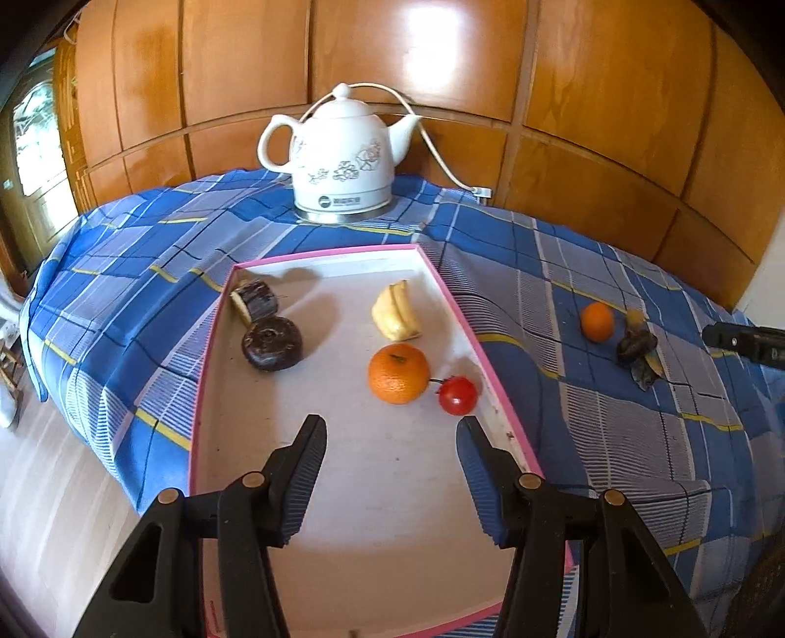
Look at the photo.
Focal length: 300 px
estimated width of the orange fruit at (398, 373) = 3.8 cm
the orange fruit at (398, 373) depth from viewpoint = 17.7 cm
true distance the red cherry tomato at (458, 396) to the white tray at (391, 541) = 9.7 cm
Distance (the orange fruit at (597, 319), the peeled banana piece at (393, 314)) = 20.8 cm
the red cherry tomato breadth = 2.6 cm
